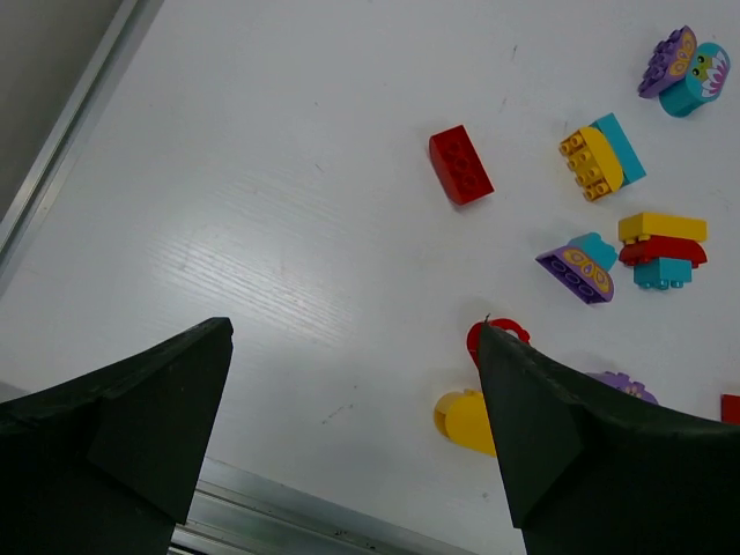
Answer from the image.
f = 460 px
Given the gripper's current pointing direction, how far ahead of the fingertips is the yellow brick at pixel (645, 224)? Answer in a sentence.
The gripper's remaining advance to be level with the yellow brick at pixel (645, 224) is 20.4 cm.
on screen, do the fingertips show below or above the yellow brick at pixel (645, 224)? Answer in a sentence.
The fingertips appear below the yellow brick at pixel (645, 224) in the camera image.
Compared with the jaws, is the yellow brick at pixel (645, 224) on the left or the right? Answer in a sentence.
Relative to the gripper, the yellow brick at pixel (645, 224) is on the right.
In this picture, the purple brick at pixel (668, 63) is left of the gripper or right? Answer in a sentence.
The purple brick at pixel (668, 63) is positioned to the gripper's right.
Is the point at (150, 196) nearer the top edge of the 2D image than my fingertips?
Yes.
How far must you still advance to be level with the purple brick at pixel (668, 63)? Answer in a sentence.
Along the gripper's pointing direction, the purple brick at pixel (668, 63) lies ahead of the fingertips by 34.2 cm.
